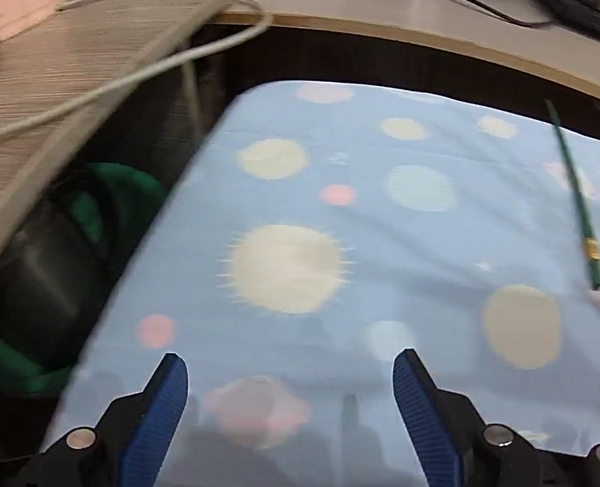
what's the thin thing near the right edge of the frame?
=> It's a thin green stick with a yellowish band near its lower end, maybe a paintbrush.
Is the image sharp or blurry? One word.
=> Blurry
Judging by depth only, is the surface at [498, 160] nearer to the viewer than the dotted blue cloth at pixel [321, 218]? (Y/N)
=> N
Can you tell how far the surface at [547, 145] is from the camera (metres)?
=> 0.303
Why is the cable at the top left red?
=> It isn't red, it's whitish.
